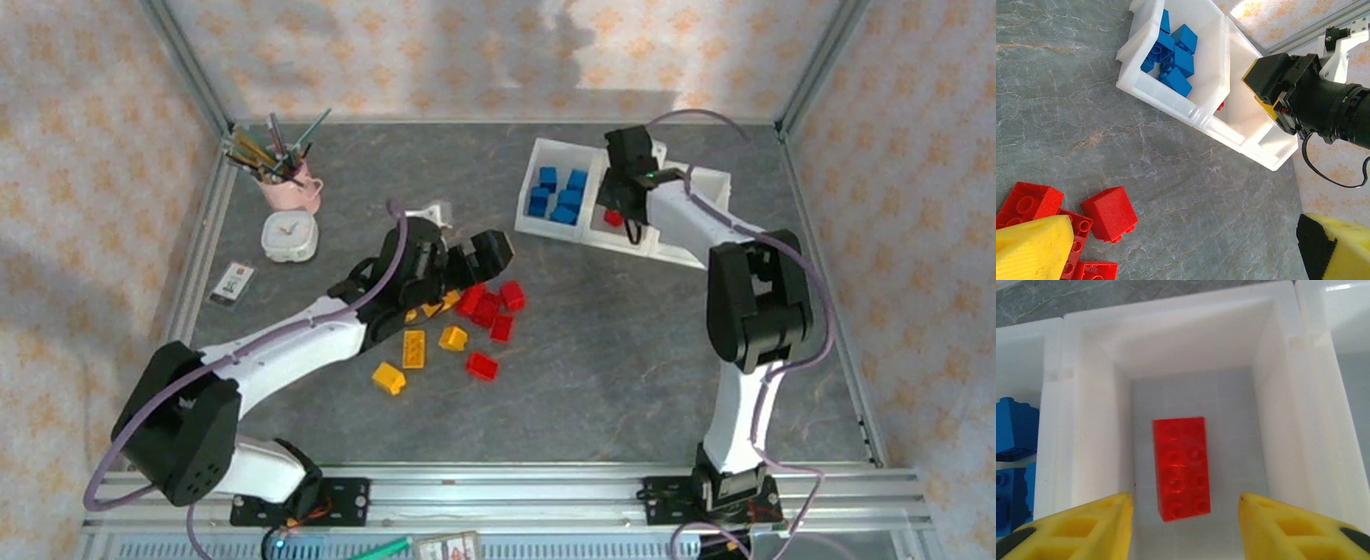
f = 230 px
1. how much to nudge the hand left or right for the red lego seen at (1179, 466)
left: 0.004 m
2. Would moving the gripper 0.081 m in its pointing direction leave it still before the red lego seen at (1179, 466)?
[1] Yes
[2] No
2
